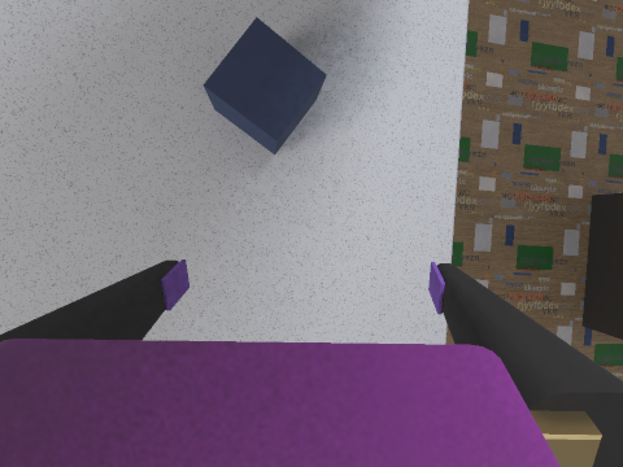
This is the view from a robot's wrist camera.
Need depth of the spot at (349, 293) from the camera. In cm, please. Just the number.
32.9

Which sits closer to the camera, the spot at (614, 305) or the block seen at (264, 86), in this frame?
block seen at (264, 86)

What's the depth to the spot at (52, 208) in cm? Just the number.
30.2

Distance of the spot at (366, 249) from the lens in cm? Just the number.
32.9

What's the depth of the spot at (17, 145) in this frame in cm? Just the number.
29.8

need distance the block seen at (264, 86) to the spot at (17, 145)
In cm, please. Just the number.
18.6

